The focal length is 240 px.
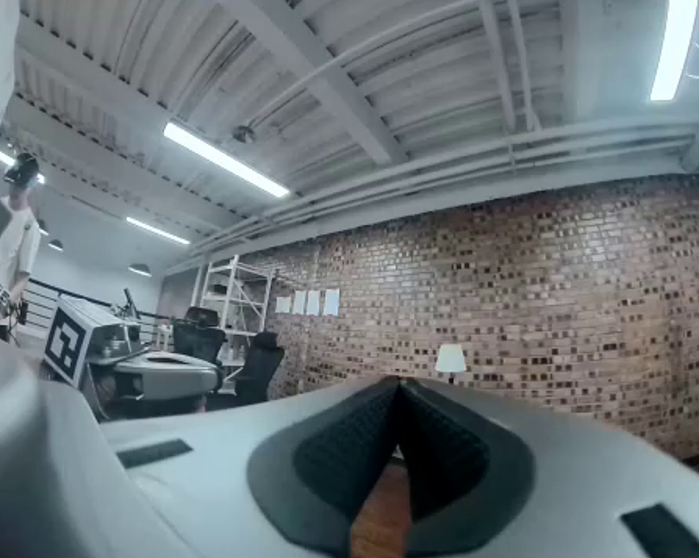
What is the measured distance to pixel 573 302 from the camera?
3.882 feet

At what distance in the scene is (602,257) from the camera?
1072mm

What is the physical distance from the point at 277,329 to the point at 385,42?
3102 mm

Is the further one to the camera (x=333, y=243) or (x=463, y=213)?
(x=333, y=243)

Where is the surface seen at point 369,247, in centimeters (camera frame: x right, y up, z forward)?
(20.5, 32.2, 241.9)

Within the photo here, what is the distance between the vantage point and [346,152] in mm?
2174

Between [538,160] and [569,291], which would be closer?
[569,291]

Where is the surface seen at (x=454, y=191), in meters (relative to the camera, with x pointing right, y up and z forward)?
(0.952, 0.814, 1.929)

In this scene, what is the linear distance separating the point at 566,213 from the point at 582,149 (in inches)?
23.10

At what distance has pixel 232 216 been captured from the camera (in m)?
3.816

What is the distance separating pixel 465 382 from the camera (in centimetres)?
157.0

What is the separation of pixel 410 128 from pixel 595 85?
145.7 cm

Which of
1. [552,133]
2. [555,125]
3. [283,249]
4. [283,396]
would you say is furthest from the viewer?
[283,249]

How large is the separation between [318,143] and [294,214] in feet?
3.122

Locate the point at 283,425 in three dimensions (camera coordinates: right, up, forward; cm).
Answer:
(-2.6, -5.4, 8.2)

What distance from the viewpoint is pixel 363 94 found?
1.493 meters

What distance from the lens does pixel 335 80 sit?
4.137 ft

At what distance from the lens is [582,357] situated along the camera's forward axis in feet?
3.529

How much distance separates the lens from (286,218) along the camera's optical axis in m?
2.914

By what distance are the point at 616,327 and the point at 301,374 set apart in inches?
115.10

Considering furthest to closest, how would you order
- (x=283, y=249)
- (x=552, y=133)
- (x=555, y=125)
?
(x=283, y=249) > (x=555, y=125) > (x=552, y=133)

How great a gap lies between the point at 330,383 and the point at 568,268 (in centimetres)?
235.6
